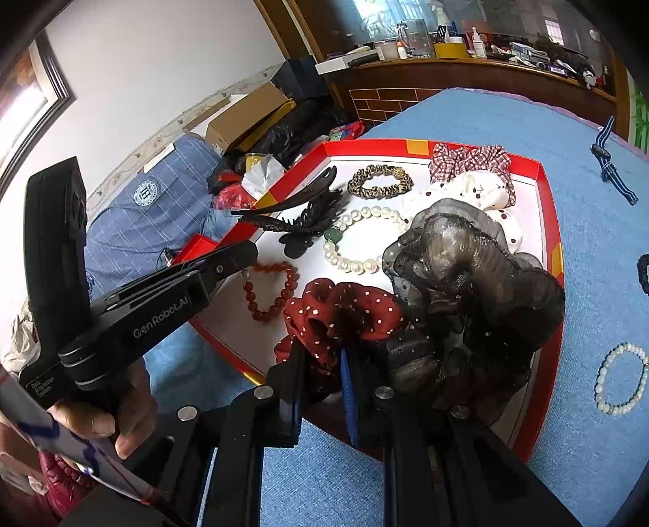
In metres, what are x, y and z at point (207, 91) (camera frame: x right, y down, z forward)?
(-0.637, -1.058, 0.995)

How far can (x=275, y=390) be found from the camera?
3.08 inches

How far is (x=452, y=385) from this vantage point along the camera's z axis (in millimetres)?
88

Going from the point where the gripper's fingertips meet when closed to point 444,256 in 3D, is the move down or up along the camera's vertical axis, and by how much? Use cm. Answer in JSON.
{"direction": "up", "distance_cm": 4.6}

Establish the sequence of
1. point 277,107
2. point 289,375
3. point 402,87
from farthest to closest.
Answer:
point 277,107 > point 402,87 > point 289,375

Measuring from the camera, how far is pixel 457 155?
0.177 meters

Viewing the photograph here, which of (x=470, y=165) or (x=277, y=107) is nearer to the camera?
(x=470, y=165)

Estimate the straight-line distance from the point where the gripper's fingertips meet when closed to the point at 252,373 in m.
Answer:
0.046

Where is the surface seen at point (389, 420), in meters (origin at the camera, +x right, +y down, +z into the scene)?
(0.021, 0.043, 0.065)

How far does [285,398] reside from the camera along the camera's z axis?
3.01 inches

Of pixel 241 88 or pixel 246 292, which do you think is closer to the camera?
pixel 246 292

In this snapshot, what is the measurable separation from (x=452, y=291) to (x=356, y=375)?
0.051m

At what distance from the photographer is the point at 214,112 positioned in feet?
3.400

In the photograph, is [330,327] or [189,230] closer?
[330,327]

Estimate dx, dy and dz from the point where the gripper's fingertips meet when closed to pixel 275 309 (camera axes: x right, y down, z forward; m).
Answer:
(-0.034, -0.014, 0.053)

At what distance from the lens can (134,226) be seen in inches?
35.18

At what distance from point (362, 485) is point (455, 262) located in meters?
0.119

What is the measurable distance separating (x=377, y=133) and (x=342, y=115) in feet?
2.748

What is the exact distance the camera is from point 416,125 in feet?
1.072

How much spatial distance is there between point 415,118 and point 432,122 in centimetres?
4.5

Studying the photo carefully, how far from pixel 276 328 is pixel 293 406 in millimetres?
102

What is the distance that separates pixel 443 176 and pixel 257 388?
197mm

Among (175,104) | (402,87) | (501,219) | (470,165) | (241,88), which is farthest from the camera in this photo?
(241,88)

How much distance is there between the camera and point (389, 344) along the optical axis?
10.8 cm

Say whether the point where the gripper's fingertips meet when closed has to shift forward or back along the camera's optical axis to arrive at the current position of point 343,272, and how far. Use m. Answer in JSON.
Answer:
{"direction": "forward", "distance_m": 0.050}

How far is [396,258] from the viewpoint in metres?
0.111

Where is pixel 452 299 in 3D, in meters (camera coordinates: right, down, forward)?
(0.055, 0.008, 0.094)
